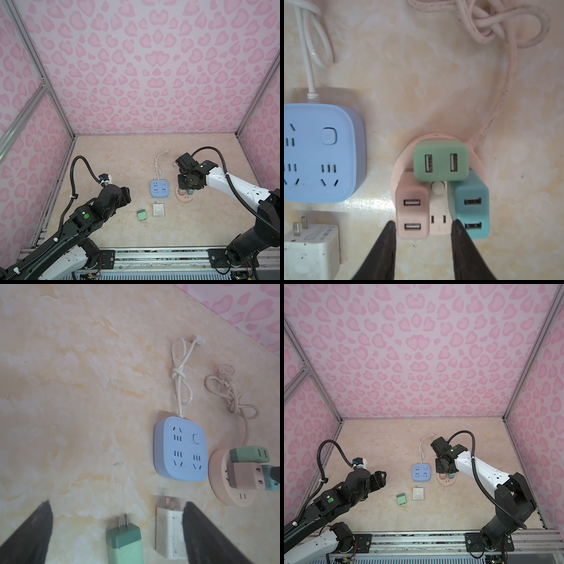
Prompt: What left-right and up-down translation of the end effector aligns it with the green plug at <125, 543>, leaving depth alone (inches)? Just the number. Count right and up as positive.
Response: (+0.5, -5.8)

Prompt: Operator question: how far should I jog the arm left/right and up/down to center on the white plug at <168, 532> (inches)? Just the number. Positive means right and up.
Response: (+3.0, -6.4)

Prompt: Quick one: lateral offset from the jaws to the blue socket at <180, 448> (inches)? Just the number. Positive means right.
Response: +4.4

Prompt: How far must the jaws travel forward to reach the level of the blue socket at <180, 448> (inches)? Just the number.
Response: 6.8

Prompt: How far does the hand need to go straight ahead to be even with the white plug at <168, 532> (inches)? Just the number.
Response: 3.4

